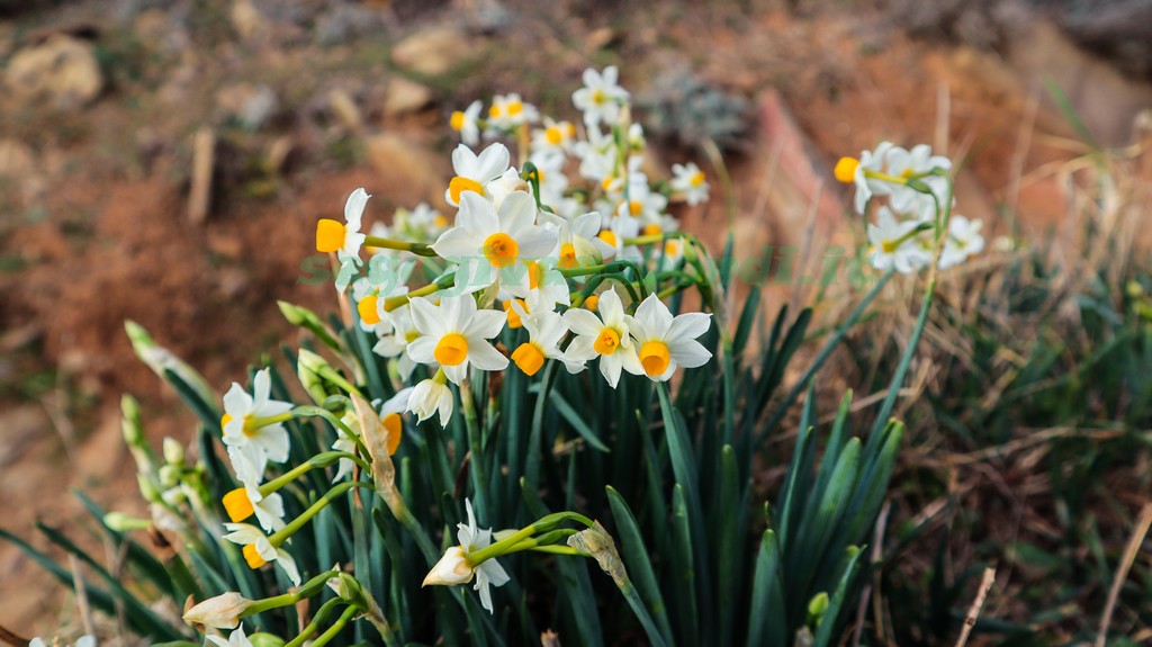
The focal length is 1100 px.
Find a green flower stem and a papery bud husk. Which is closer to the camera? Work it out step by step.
Green flower stem: at (920, 316), depth ≈ 41.7 cm
Papery bud husk: at (219, 610), depth ≈ 30.5 cm
Compare the depths: 30.5 < 41.7
Closer to the camera: papery bud husk
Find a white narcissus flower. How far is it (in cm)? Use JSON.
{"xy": [494, 237], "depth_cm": 28.8}
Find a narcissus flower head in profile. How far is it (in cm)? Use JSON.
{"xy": [464, 566], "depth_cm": 30.3}
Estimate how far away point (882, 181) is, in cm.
40.5
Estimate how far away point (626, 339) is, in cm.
30.4
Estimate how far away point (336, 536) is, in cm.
38.5
